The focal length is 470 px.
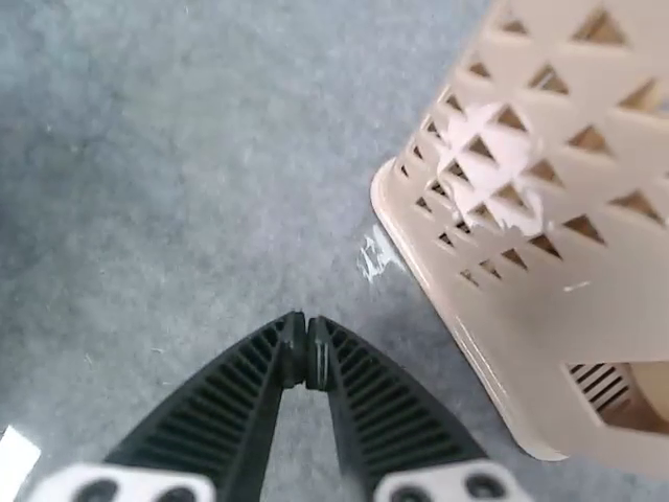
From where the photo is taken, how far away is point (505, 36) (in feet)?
0.336

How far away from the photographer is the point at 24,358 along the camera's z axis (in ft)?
0.556

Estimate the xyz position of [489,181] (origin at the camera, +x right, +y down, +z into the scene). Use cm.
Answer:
(4.0, -2.0, 13.1)

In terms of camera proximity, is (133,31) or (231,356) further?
(133,31)

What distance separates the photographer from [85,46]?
0.206 m

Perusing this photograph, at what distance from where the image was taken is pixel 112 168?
194mm

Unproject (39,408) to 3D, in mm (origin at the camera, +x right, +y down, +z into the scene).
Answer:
(-108, 55, 166)

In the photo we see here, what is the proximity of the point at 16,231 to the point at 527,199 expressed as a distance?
0.599 feet

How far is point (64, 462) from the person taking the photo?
0.536ft

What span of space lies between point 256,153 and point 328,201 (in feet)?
0.125

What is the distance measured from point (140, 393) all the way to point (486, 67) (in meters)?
0.157

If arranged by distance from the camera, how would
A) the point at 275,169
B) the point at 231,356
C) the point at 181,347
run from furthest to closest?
the point at 275,169 > the point at 181,347 > the point at 231,356

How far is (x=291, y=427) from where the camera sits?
0.181 m

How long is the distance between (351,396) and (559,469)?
0.143m

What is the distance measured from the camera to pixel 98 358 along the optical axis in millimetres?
174

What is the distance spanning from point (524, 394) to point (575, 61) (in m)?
0.128

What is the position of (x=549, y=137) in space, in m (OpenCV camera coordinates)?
(0.045, -0.025, 0.105)

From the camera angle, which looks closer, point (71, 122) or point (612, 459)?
point (612, 459)

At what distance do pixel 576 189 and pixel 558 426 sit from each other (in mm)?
100

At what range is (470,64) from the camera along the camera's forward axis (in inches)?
4.62

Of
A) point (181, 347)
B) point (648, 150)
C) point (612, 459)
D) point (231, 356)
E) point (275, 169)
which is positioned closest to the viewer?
point (648, 150)

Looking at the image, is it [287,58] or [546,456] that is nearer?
[546,456]

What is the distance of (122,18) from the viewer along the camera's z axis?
214mm
